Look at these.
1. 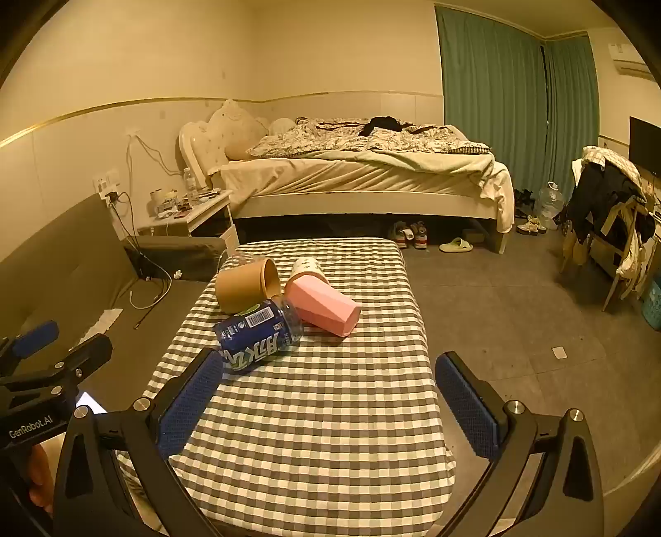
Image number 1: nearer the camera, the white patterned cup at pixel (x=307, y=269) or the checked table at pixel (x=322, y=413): the checked table
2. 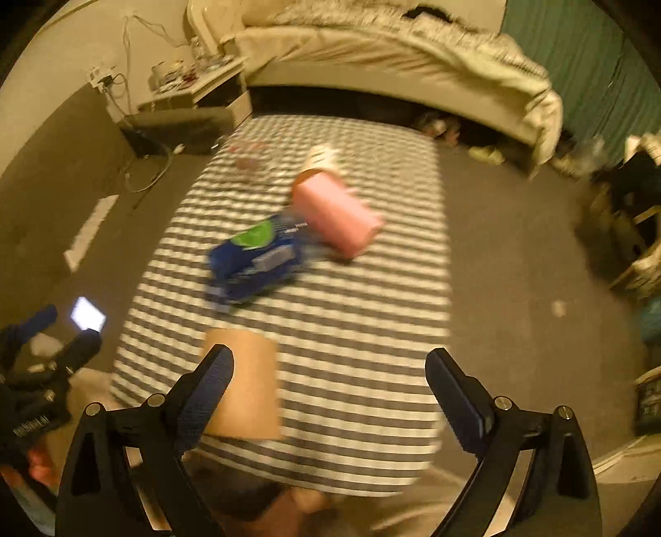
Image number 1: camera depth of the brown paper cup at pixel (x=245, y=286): 36.0 centimetres
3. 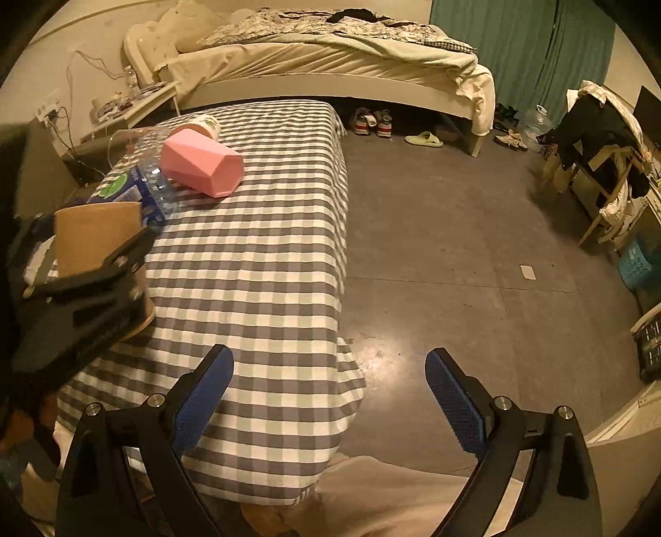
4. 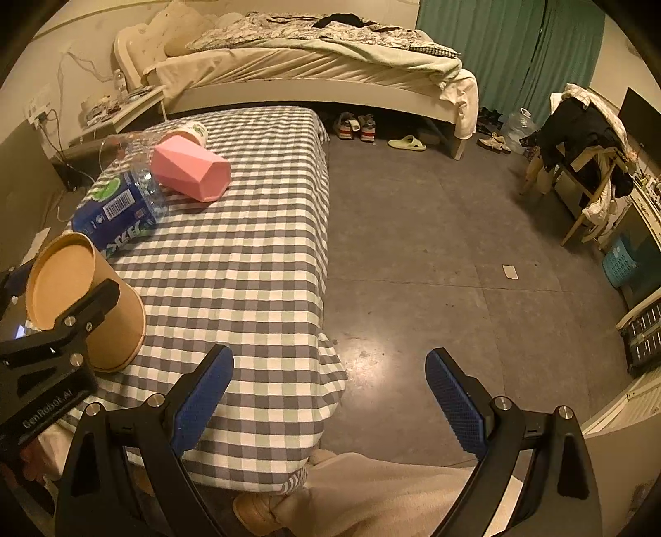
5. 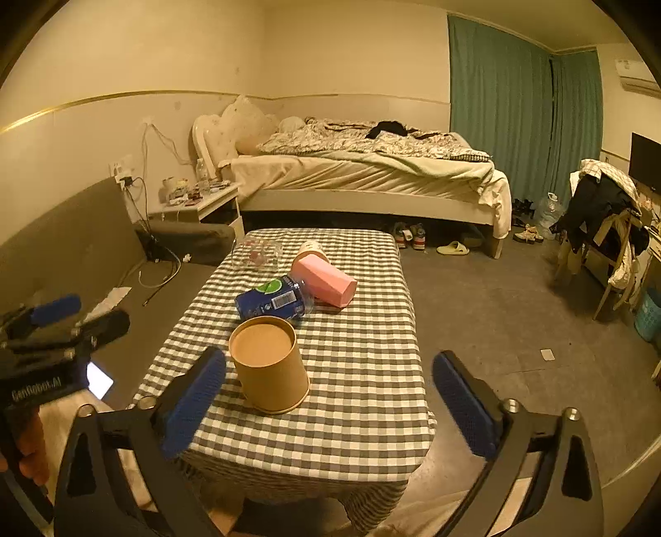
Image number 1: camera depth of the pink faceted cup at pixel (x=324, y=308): 33.9 centimetres
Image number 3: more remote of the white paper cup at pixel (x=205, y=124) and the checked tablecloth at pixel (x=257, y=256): the white paper cup
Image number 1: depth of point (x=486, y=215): 135.0 centimetres
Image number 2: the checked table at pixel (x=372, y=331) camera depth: 26.7 centimetres
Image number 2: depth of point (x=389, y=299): 28.3 centimetres
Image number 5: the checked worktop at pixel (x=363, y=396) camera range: 28.4 centimetres
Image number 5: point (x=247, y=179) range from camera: 153.5 centimetres
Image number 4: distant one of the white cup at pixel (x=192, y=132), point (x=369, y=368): point (x=369, y=368)
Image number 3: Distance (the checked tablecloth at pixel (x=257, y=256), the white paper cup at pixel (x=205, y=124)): 20.0 centimetres
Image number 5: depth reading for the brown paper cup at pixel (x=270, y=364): 23.7 centimetres
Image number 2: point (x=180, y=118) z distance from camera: 62.7 centimetres
